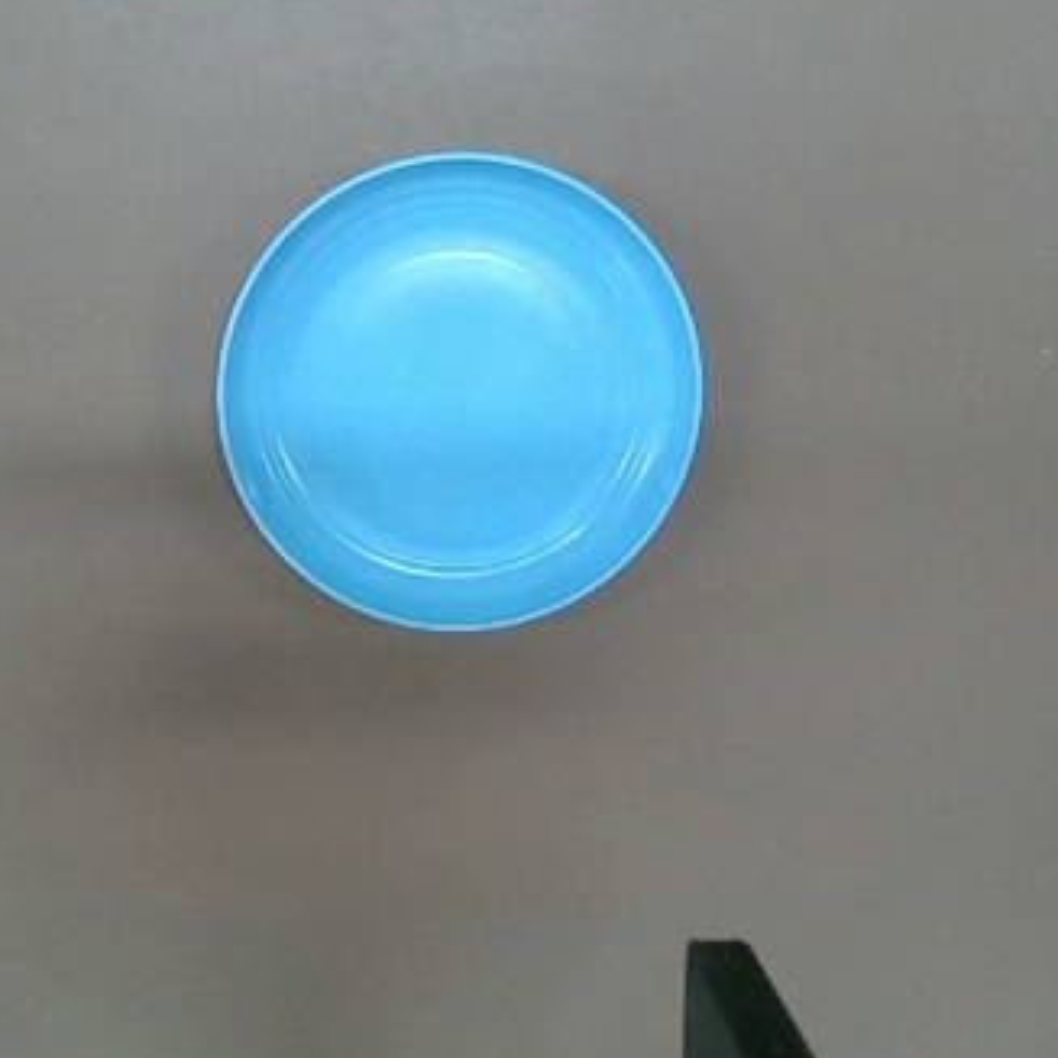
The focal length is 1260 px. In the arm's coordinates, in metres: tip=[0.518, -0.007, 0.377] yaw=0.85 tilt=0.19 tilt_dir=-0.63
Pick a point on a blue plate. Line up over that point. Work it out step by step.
Blue plate: at (464, 373)
Going straight down, the gripper lands at: (355, 397)
Offset right in the picture ≈ 0.046 m
Offset up in the picture ≈ 0.008 m
Picture right, in the arm's axes = (cos(yaw), sin(yaw)) = (cos(0.85), sin(0.85)) = (0.660, 0.751)
Picture up, in the arm's axes = (-sin(yaw), cos(yaw)) = (-0.751, 0.660)
Move = offset right × picture right + offset up × picture up = 0.046 × (0.660, 0.751) + 0.008 × (-0.751, 0.660) = (0.024, 0.040) m
New position = tip + move = (0.518, -0.007) + (0.024, 0.040) = (0.542, 0.033) m
Distance to move = √(0.024² + 0.040²) = 0.047 m
Lined up before moving (within 0.02 m)? 0.047 ≥ 0.02, so no
